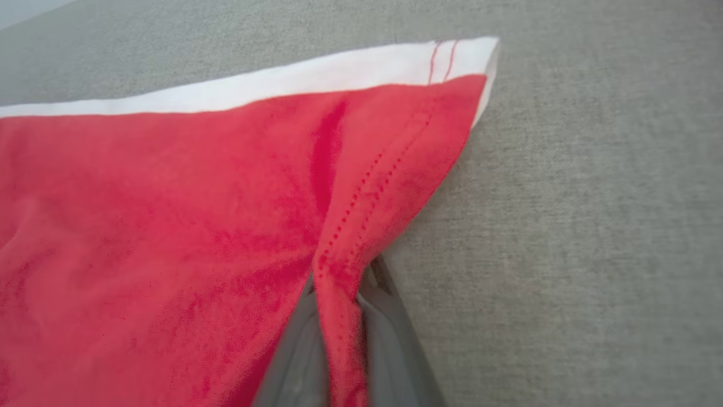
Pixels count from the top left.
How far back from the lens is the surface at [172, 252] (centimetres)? about 12.1 cm
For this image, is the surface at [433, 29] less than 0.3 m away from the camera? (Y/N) Y
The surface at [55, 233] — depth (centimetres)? about 13.2 cm
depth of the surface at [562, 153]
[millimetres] about 107 mm
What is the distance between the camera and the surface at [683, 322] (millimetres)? about 79 mm
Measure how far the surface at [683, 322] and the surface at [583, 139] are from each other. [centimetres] about 6.0 cm
